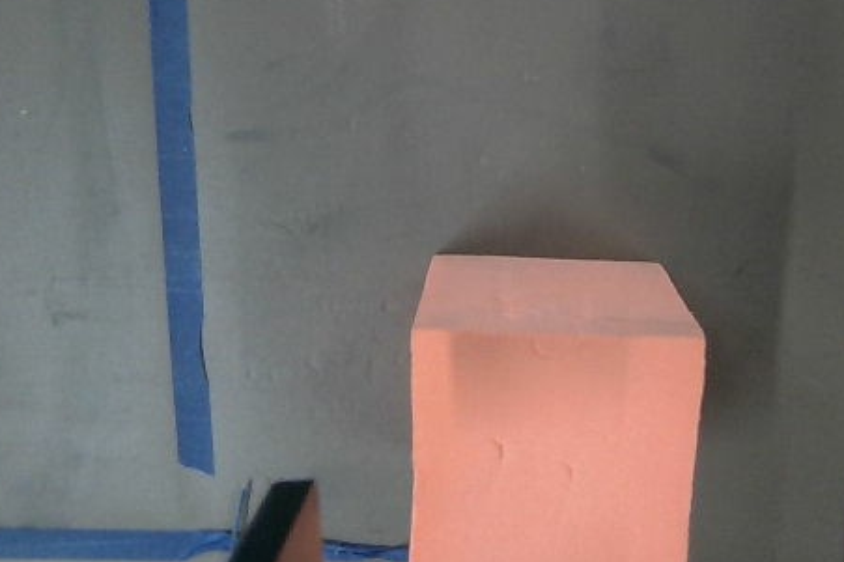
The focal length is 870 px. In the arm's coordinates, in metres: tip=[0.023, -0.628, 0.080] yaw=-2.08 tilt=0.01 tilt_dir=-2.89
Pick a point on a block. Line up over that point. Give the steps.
Block: at (555, 452)
Going straight down, the gripper lands at: (571, 451)
Offset right in the picture ≈ -0.003 m
Offset up in the picture ≈ -0.001 m
Picture right, in the arm's axes = (cos(yaw), sin(yaw)) = (cos(-2.08), sin(-2.08)) = (-0.487, -0.873)
Picture up, in the arm's axes = (-sin(yaw), cos(yaw)) = (0.873, -0.487)
Move = offset right · picture right + offset up · picture up = -0.003 · (-0.487, -0.873) + (-0.001) · (0.873, -0.487) = (0.001, 0.003) m
Goal = tip + move = (0.023, -0.628) + (0.001, 0.003) = (0.024, -0.625) m
Length of the move = √(0.001² + 0.003²) = 0.003 m
Lined up before moving (within 0.02 m)? 0.003 < 0.02, so yes
